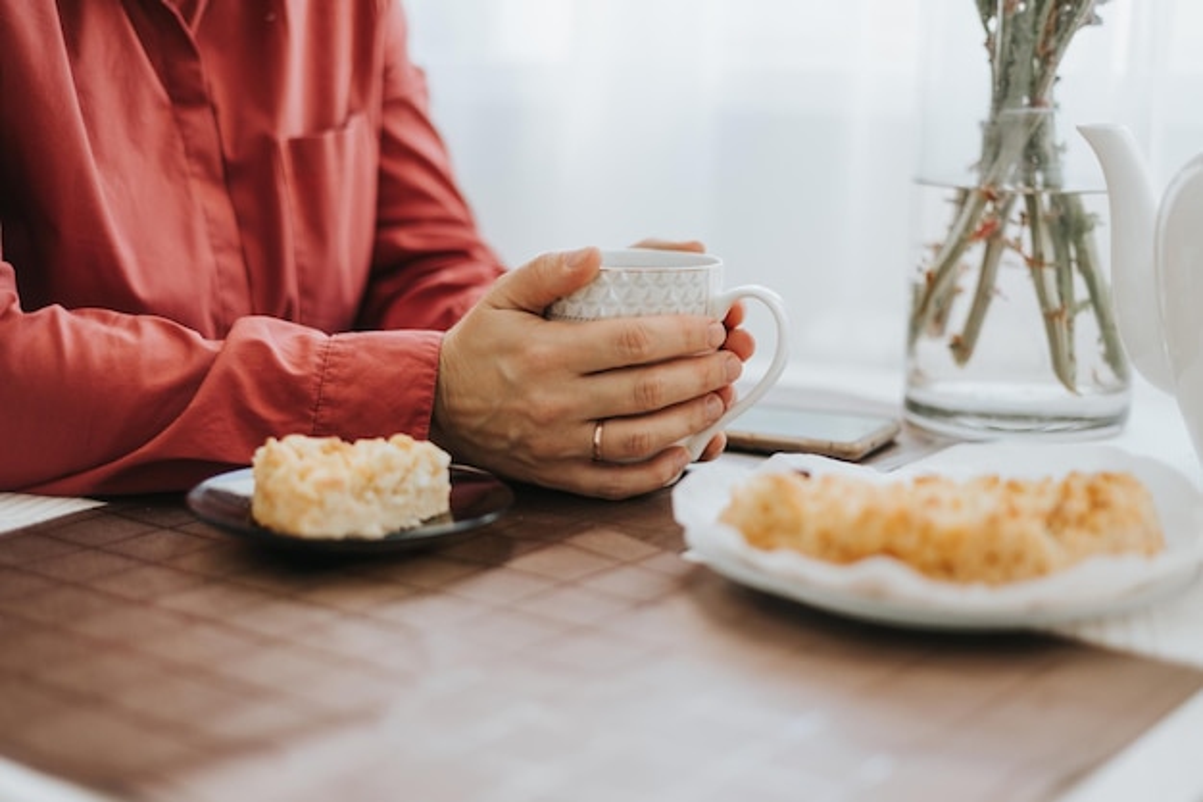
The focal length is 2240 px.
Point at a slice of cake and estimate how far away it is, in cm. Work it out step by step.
Pixel: (348, 485)
Edges: (254, 491), (450, 483)
Size in the image = sqrt((450 - 254)^2 + (491 - 483)^2) = 196 px
True size: about 9.0 cm
Distance = focal length * true size / size in the image = 2240 * 9.0 / 196 = 102.9 cm
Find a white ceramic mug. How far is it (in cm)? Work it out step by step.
Pixel: (675, 299)
Edges: (600, 272), (788, 360)
Size in the image = sqrt((788 - 600)^2 + (360 - 272)^2) = 208 px
True size: about 10.8 cm
Distance = focal length * true size / size in the image = 2240 * 10.8 / 208 = 116.3 cm
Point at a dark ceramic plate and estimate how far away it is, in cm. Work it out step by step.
Pixel: (435, 531)
Edges: (193, 512), (508, 508)
Size in the image = sqrt((508 - 193)^2 + (512 - 508)^2) = 315 px
True size: about 15.1 cm
Distance = focal length * true size / size in the image = 2240 * 15.1 / 315 = 107.4 cm
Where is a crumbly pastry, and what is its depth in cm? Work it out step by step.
Pixel: (952, 522)
Edges: (721, 518), (1159, 526)
Size in the image = sqrt((1159 - 721)^2 + (526 - 518)^2) = 438 px
True size: about 18.9 cm
Distance = focal length * true size / size in the image = 2240 * 18.9 / 438 = 96.7 cm
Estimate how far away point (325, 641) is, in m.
0.948
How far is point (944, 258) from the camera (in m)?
1.366
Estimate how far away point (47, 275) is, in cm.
132.6
